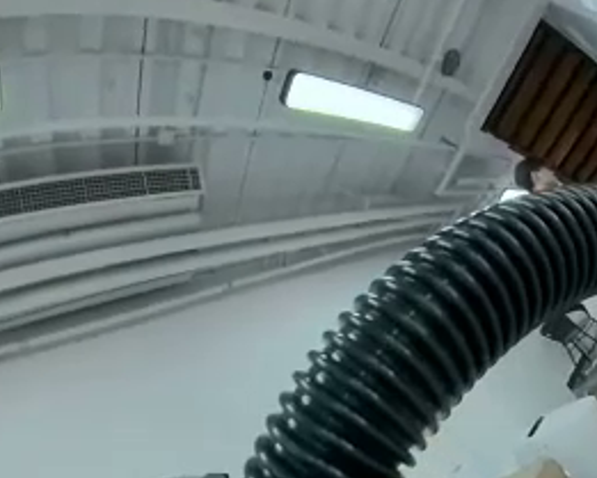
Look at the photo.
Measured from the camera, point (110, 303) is 2.00 m away.
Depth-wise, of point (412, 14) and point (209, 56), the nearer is point (209, 56).
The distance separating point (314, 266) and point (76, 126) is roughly 2.08 m.
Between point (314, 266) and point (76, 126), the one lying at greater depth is point (314, 266).
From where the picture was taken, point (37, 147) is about 1.47 m away.
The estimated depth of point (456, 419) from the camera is 2.04 m.
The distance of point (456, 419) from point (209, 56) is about 2.69 m.
